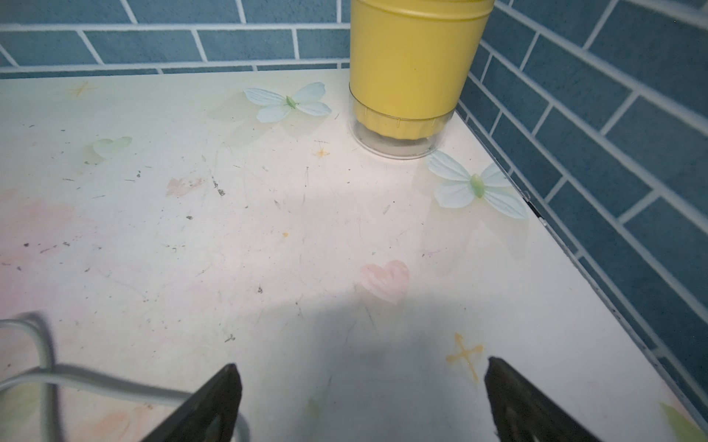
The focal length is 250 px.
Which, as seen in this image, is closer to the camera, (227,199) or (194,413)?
(194,413)

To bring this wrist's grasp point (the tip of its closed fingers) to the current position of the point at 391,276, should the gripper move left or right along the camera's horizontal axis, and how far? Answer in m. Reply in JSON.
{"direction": "right", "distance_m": 0.025}

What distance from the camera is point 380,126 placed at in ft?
0.794

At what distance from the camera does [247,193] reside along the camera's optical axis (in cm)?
22.7

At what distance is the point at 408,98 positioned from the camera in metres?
0.211

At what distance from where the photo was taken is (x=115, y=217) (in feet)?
0.672

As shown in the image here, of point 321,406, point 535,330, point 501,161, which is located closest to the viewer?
point 321,406

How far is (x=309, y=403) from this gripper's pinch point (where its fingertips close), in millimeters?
64

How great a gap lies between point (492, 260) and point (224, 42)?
0.416 m

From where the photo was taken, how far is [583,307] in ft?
0.609

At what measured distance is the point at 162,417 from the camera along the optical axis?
13.0 cm

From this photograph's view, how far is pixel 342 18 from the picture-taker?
34.4 cm

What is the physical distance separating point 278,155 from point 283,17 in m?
0.203

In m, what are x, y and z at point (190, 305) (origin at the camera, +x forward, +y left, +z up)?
(0.165, 0.111, -0.048)

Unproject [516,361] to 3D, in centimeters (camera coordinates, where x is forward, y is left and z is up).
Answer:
(15.8, -10.1, -7.9)

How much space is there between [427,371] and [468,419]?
2.9 centimetres

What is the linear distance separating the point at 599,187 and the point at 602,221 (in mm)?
29

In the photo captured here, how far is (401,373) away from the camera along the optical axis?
150 mm

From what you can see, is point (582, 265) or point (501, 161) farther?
point (501, 161)

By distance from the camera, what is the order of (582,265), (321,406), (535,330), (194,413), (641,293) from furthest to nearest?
(582,265), (641,293), (535,330), (321,406), (194,413)

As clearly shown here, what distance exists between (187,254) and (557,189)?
35.8cm

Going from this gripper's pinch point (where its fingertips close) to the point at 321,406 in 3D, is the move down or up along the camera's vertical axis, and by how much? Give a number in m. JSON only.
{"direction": "down", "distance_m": 0.041}

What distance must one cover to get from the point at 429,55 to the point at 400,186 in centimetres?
10.2

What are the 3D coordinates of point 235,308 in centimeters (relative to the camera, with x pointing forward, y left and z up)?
(16.6, 8.1, -5.0)

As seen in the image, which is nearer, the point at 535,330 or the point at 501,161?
the point at 535,330

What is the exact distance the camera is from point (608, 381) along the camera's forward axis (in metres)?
0.156

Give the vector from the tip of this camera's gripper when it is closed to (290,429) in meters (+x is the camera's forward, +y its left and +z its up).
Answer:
(0.036, 0.036, -0.048)
